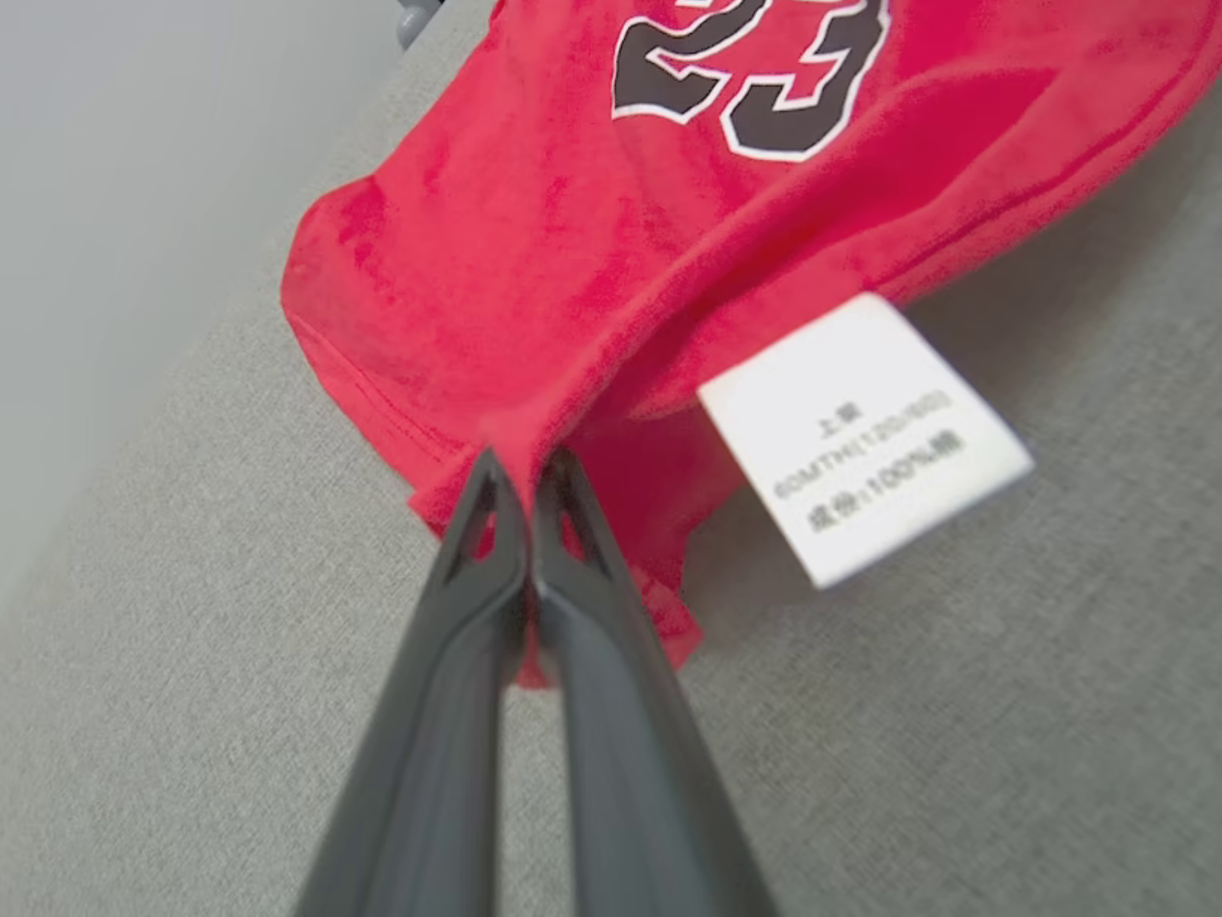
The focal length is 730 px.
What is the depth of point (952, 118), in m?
0.116
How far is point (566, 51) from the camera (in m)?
0.268
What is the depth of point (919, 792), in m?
0.144
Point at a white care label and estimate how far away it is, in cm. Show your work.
Position in the image: (860, 440)
Edge pixels: (757, 494), (960, 375)
Size in the image = √((960 − 757)² + (494 − 375)²) = 235 px
Actual size ≈ 2.8 cm
Distance = focal length × actual size / size in the image = 730 × 2.8 / 235 = 8.7 cm
